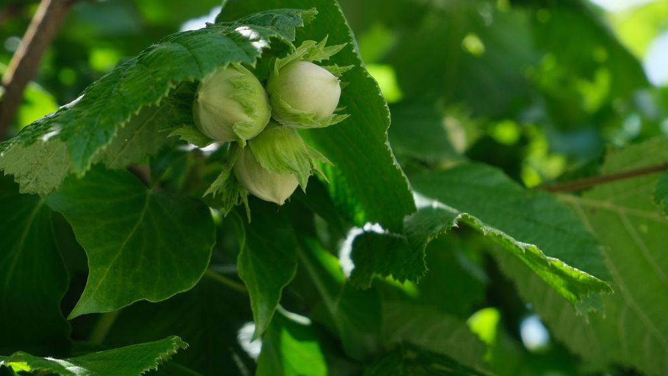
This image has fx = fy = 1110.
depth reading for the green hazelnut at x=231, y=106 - 24.4 cm
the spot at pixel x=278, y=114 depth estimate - 25.1 cm
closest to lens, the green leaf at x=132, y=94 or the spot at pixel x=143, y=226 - the green leaf at x=132, y=94
